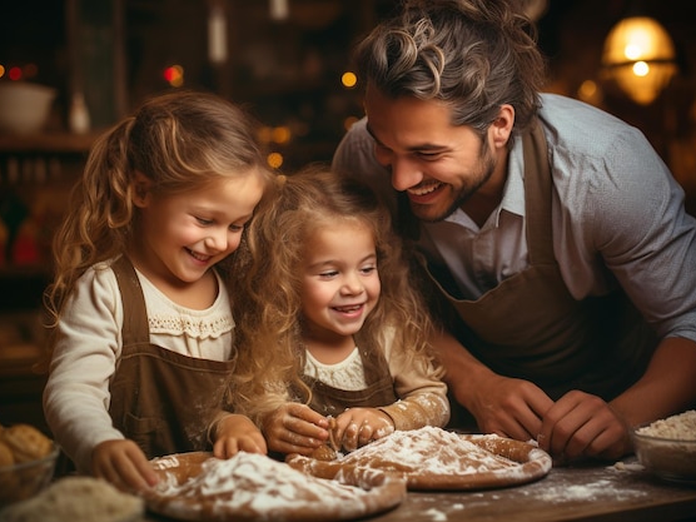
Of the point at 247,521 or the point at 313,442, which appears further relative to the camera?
the point at 313,442

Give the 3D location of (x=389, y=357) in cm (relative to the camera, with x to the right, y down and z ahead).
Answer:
(8, 19, 182)

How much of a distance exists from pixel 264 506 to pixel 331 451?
13.8 inches

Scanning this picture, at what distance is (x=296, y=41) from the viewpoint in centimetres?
501

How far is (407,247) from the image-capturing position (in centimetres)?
190

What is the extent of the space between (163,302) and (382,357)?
1.51 ft

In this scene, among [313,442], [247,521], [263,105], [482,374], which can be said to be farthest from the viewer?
[263,105]

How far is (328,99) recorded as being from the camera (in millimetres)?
4808

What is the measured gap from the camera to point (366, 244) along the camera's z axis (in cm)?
176

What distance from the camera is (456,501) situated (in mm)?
1275

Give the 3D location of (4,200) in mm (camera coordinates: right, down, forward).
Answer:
(-1478, -258, 3877)

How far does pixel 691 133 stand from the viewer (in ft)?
17.0

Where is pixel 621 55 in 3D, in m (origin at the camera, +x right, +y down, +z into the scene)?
(1.17, -0.87, 3.85)

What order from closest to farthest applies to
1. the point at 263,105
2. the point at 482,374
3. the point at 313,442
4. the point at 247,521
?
the point at 247,521 < the point at 313,442 < the point at 482,374 < the point at 263,105

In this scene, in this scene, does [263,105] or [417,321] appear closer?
[417,321]

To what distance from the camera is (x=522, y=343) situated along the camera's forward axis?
1.94 metres

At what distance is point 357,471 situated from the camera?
4.31ft

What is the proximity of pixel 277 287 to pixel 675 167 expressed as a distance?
398 centimetres

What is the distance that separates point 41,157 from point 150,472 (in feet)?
9.33

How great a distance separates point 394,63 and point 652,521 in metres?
0.89

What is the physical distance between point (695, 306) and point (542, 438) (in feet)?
1.44

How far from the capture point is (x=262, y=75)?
4775 mm

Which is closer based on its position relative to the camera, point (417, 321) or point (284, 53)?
point (417, 321)
